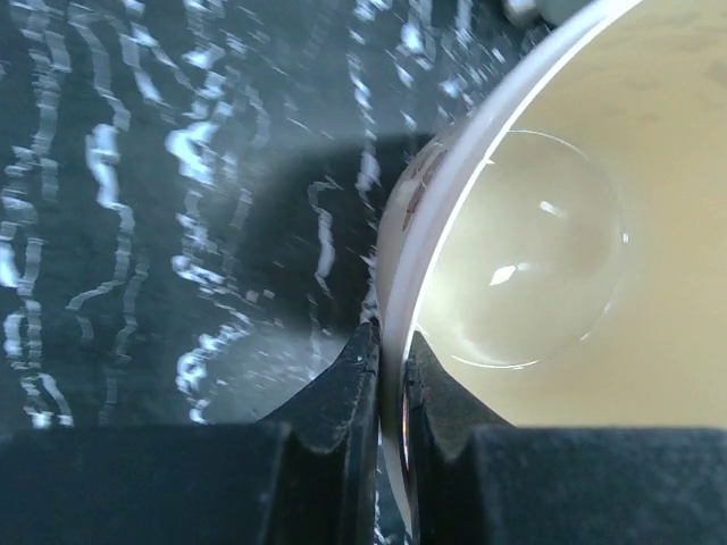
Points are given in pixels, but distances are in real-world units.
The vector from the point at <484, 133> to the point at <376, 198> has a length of 11 inches.
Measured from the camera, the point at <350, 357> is 5 inches away.
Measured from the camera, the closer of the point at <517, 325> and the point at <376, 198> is the point at <517, 325>.
